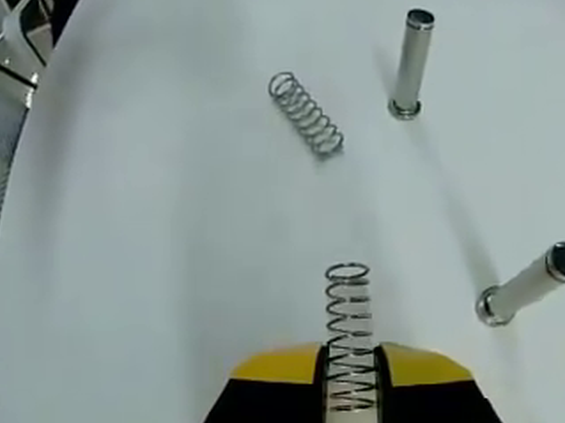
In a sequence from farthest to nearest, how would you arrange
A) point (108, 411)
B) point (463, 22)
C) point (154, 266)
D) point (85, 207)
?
1. point (463, 22)
2. point (85, 207)
3. point (154, 266)
4. point (108, 411)

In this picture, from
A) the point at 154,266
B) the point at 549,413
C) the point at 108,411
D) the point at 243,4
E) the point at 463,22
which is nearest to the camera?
the point at 549,413

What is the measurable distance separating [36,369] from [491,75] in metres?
0.291

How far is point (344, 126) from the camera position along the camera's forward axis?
0.179 meters

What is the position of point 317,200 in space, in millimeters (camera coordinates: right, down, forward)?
(15, -5, 160)

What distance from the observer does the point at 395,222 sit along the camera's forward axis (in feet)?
0.493

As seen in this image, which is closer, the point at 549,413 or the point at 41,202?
the point at 549,413

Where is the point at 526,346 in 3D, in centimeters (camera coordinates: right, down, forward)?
(9.1, 5.4, 11.5)

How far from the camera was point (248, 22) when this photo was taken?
0.779ft

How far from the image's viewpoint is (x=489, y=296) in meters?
0.126

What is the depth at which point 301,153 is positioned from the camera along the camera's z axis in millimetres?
174

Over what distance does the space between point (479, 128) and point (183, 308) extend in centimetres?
16.3

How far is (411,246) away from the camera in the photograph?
0.472 feet

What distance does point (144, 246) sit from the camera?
161 mm

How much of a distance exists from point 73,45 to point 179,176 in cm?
20.4

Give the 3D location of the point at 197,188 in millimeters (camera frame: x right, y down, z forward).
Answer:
(-40, -10, 172)

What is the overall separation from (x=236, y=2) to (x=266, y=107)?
4.93 inches

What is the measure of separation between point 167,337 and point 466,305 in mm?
117

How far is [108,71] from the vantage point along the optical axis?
0.765 feet

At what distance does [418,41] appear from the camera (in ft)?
0.467

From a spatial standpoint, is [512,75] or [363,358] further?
[512,75]

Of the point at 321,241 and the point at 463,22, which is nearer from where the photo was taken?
the point at 321,241

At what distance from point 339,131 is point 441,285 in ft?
0.286
